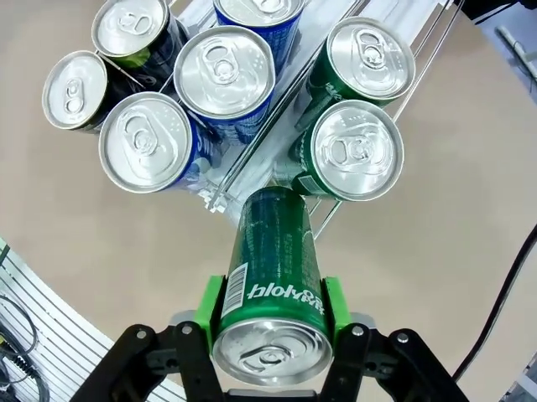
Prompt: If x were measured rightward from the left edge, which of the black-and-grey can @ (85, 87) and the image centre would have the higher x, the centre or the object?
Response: the centre

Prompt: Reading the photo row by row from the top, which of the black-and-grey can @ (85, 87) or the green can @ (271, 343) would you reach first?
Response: the black-and-grey can

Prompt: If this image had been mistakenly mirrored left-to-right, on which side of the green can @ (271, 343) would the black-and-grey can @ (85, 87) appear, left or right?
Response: right

